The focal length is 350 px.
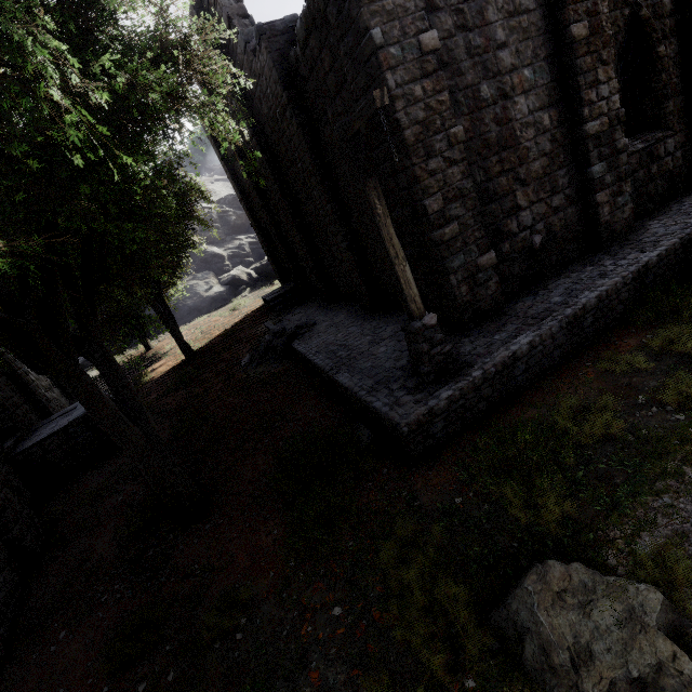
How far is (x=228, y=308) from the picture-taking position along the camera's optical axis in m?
28.2

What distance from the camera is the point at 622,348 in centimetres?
670

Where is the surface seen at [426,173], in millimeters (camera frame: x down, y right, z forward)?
(-3473, 1622, 6969)

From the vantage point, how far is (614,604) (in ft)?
10.2

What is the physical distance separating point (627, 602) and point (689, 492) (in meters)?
1.68

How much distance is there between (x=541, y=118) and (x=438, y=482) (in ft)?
27.9

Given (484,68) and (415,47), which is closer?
(415,47)

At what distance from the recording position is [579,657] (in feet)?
9.49

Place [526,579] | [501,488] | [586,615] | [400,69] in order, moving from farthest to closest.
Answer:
[400,69] > [501,488] > [526,579] > [586,615]

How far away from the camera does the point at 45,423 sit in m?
12.5

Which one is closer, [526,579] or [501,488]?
[526,579]

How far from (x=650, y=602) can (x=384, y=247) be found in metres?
5.49

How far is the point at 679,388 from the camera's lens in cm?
525

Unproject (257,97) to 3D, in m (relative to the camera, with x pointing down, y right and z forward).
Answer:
(-9.47, -3.36, 13.20)

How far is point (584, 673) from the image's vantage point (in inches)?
110

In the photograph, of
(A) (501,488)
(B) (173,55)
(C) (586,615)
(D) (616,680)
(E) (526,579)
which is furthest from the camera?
(B) (173,55)

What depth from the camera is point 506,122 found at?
25.5 feet

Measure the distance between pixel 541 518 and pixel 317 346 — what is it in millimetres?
8712

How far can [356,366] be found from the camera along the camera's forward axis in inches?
358

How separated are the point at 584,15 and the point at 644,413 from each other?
8.62m

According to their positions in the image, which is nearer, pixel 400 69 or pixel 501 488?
pixel 501 488

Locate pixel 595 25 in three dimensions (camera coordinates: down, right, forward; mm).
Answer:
(-7166, 5571, 7734)

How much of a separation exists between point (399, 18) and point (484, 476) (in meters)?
7.85
